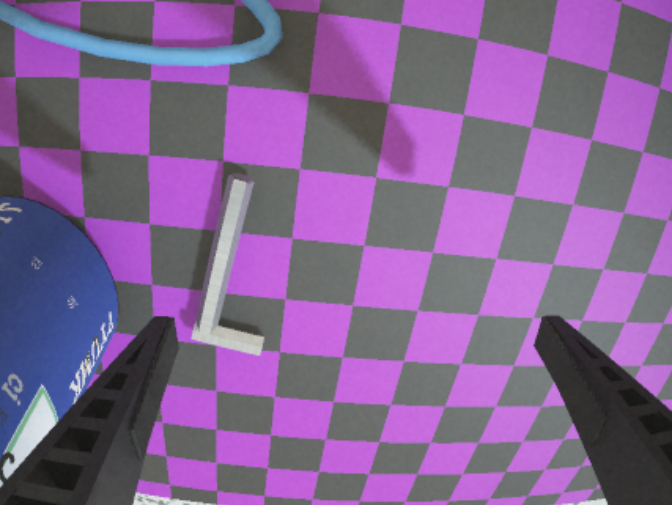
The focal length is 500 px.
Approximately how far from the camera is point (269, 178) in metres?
0.154

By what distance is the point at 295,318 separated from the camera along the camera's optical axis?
179 millimetres

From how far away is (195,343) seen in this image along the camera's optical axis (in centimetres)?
18.2

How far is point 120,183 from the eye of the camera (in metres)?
0.151

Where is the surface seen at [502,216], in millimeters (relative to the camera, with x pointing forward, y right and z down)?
(164, 56, -12)

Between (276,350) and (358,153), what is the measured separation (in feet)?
0.262

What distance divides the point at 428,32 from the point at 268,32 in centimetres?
4.6

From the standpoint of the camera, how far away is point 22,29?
12.1 cm

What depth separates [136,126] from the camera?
14.3cm

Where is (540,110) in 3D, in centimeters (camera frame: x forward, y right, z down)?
(14.7, 6.5, -4.4)

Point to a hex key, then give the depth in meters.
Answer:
[222, 272], 0.160 meters

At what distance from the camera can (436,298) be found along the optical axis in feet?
0.583

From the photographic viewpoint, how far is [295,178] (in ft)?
0.506

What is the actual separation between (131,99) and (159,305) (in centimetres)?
7.4
